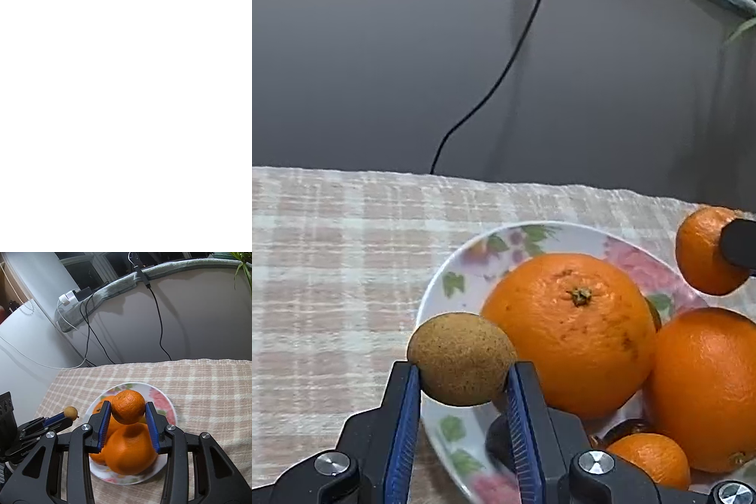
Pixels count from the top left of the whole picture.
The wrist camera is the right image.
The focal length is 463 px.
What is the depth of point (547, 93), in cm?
44.1
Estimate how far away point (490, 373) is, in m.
0.12
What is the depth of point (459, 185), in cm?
30.1
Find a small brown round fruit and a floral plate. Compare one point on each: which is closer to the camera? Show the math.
Small brown round fruit: at (462, 368), depth ≈ 11.5 cm
Floral plate: at (466, 277), depth ≈ 20.3 cm
Compare the depths: 11.5 < 20.3
Answer: small brown round fruit
